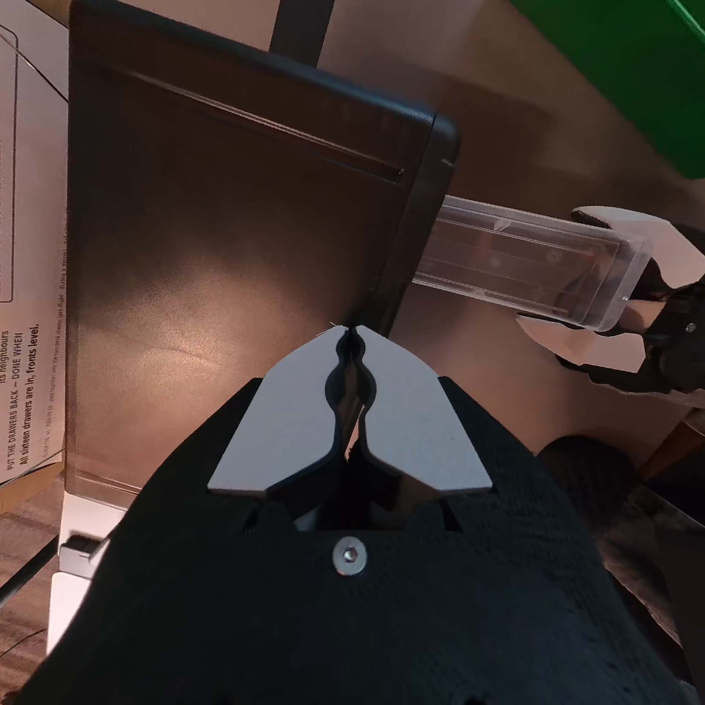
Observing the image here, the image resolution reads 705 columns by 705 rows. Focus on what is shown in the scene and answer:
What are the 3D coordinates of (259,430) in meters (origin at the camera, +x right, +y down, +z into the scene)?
(-0.024, 0.020, 0.077)

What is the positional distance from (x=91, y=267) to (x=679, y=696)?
21.9cm

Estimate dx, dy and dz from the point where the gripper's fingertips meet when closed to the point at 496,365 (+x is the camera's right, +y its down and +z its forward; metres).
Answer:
(0.180, 0.026, 0.226)

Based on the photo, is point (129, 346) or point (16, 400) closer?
point (129, 346)

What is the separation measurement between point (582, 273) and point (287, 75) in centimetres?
20.7

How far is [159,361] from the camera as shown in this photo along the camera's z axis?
158mm

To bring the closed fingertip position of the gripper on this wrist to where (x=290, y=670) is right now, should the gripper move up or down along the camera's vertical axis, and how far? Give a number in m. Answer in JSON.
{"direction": "down", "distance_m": 0.051}

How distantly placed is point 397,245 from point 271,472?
0.351 feet

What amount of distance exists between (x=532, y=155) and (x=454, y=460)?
1.178 feet

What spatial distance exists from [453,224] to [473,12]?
22.5cm

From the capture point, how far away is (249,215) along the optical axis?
0.133 meters

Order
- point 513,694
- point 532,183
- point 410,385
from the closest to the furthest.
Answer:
point 513,694 < point 410,385 < point 532,183

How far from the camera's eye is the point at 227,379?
159 mm

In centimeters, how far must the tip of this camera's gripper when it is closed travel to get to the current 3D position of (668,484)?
51.6

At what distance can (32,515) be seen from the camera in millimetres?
1491

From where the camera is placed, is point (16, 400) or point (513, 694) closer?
point (513, 694)

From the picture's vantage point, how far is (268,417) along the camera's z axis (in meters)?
0.081

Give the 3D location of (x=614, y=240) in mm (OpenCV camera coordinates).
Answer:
(163, -70, 184)

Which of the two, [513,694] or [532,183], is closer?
[513,694]

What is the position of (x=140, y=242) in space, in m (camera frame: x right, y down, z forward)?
(-0.100, -0.052, 0.140)

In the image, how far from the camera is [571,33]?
0.250m

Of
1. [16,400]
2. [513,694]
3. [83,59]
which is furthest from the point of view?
[16,400]

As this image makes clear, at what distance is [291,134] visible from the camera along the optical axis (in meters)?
0.122

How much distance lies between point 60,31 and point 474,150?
31.3cm

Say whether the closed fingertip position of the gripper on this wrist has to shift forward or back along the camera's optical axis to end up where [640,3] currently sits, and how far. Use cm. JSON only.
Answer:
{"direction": "forward", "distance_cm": 5.4}

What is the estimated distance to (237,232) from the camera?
13.5 centimetres

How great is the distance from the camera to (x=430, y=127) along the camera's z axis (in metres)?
0.119
